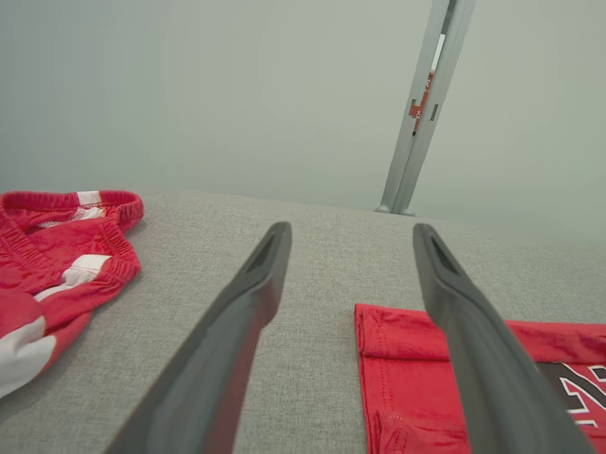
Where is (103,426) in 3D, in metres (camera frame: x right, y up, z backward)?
(-0.109, -0.110, -0.181)

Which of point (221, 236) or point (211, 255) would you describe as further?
point (221, 236)

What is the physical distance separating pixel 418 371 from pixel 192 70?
657mm

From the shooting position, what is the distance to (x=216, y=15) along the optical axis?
0.57 meters

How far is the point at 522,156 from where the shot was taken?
666mm

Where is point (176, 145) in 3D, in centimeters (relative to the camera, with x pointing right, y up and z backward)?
(-27.5, 18.1, -70.6)

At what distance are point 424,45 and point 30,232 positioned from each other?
2.183ft

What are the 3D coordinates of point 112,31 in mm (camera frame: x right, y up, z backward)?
(-359, 369, -598)

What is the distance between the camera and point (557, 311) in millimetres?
285

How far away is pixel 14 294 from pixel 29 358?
0.218 ft

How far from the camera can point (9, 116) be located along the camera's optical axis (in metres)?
0.69

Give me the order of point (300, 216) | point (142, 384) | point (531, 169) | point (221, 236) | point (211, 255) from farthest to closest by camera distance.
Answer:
point (531, 169) → point (300, 216) → point (221, 236) → point (211, 255) → point (142, 384)

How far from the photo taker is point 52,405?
18.9 cm

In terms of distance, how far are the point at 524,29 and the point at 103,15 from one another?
31.81 inches

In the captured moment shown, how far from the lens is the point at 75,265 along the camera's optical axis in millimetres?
248

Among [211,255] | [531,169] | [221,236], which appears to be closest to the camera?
[211,255]

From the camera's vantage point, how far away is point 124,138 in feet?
2.31

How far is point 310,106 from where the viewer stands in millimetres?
646

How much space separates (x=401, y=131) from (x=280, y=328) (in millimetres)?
561

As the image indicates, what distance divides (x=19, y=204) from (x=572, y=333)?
0.49m

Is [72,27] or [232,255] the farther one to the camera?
[72,27]

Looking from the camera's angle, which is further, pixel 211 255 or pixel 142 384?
pixel 211 255

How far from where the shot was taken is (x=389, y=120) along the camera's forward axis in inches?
25.57
